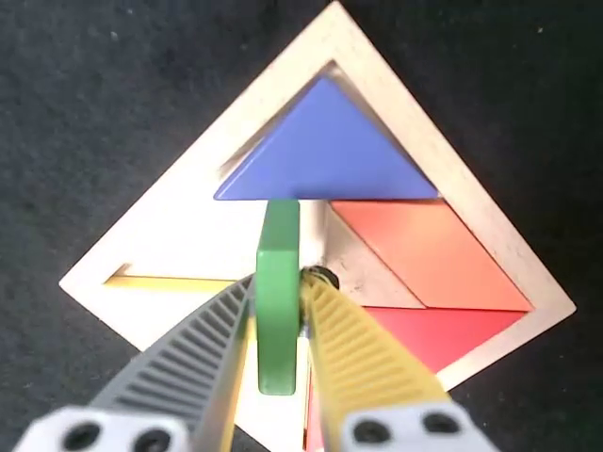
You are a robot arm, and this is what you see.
Which is the more distant of the point at (x=334, y=28) and the point at (x=27, y=393)? Tell me briefly.
Probably the point at (x=27, y=393).

How far away from the viewer does the point at (x=272, y=88) sit? Tell me briefly.
It's 0.115 meters away.

0.081 meters: is the point at (x=257, y=210) farther than that from the camera? (Y/N)
Y.

What's the camera's distance to the point at (x=227, y=307)? Tell me briefly.
It's about 0.108 meters away.

How far does the point at (x=256, y=321) lie from the point of view of this shot? Tell me briefly.
Roughly 0.107 meters from the viewpoint.

Is the point at (x=29, y=85) less than 0.07 meters out from the lens? (Y/N)
N.

What distance is there between the point at (x=227, y=307) and the point at (x=257, y=210)? Tell me briefly.
Somewhere around 0.035 meters.

